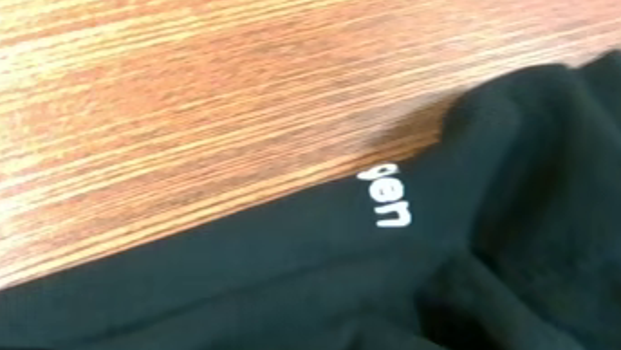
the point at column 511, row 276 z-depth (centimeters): 18.3
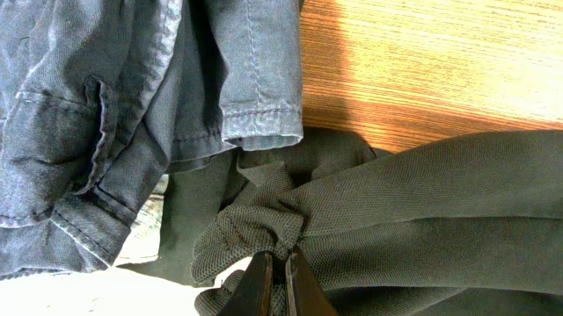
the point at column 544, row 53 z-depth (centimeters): 19.2
